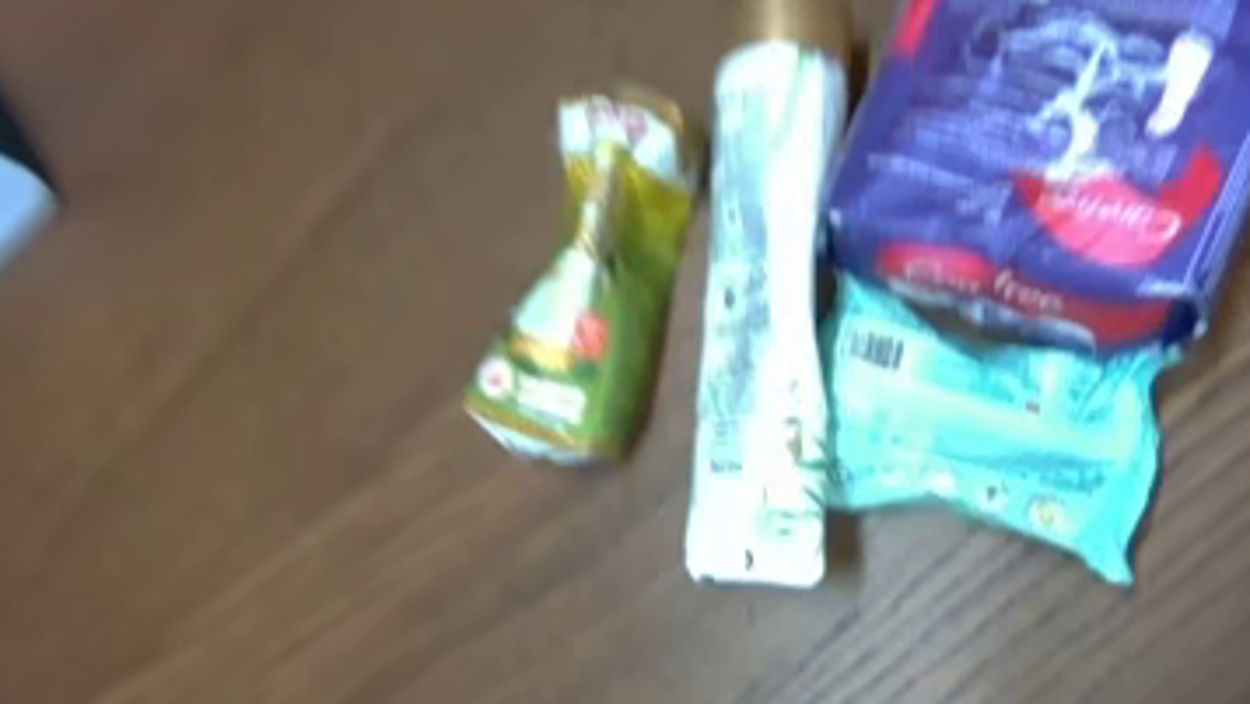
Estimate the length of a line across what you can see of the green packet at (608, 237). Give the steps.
Real size ≈ 13.8 cm
Edges: (534, 458), (655, 100)
Size in pixels = √((655 − 534)² + (458 − 100)²) = 378 px
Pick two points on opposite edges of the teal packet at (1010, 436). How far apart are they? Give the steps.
Real size ≈ 11.0 cm
Edges: (830, 395), (1158, 470)
Size in pixels = √((1158 − 830)² + (470 − 395)²) = 336 px
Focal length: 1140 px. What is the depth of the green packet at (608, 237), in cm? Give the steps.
Distance = focal length × real size ÷ size in pixels = 1140 × 13.8 ÷ 378 = 41.6 cm
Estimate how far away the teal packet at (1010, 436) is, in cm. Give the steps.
Distance = focal length × real size ÷ size in pixels = 1140 × 11.0 ÷ 336 = 37.3 cm
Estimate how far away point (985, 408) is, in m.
0.382
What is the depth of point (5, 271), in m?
0.556
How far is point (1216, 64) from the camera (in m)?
0.330
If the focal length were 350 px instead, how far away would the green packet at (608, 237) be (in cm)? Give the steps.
Distance = focal length × real size ÷ size in pixels = 350 × 13.8 ÷ 378 = 12.8 cm
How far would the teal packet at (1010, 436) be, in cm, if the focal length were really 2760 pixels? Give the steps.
Distance = focal length × real size ÷ size in pixels = 2760 × 11.0 ÷ 336 = 90.4 cm
